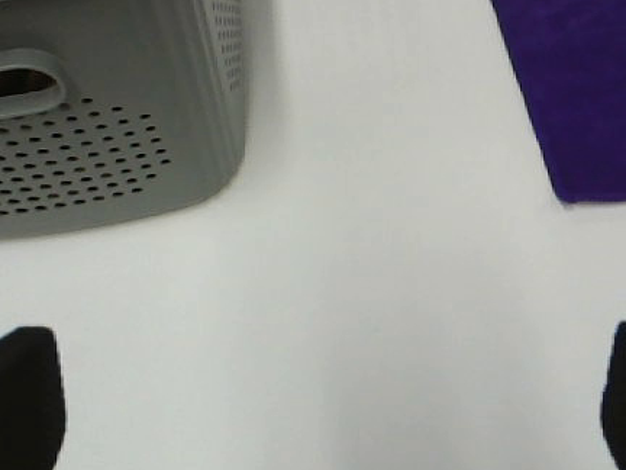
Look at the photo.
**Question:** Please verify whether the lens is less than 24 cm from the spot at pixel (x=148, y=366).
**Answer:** Nope.

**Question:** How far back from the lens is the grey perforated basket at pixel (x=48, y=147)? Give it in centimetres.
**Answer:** The grey perforated basket at pixel (x=48, y=147) sits about 34.6 cm away.

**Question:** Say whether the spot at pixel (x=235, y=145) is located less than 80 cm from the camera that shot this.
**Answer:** Yep.

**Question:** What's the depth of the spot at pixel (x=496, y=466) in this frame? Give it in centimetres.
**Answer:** About 35.1 cm.

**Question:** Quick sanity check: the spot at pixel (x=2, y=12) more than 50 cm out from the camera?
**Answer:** Nope.

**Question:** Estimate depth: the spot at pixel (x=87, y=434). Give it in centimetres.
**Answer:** Its depth is about 37.5 cm.

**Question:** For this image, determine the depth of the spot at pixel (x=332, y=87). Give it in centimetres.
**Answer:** Close to 46.9 cm.

